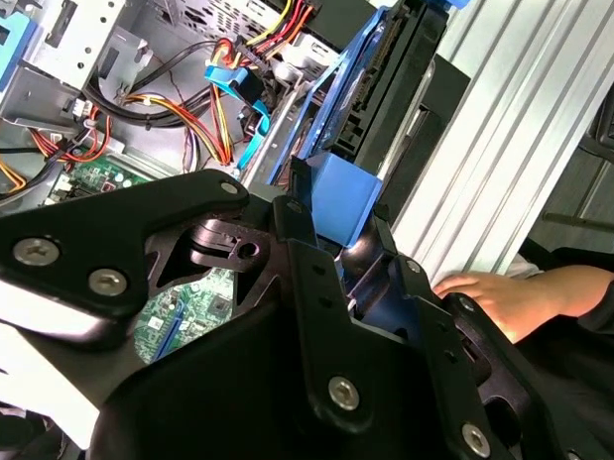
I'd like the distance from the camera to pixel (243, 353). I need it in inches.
2.8 inches.
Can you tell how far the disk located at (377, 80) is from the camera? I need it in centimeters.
14.4 centimeters.
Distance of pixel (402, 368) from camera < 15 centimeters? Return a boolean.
True
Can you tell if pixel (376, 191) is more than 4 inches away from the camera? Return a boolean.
True
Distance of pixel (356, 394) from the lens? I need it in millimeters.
66 millimeters.
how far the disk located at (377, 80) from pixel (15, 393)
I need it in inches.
5.4 inches.
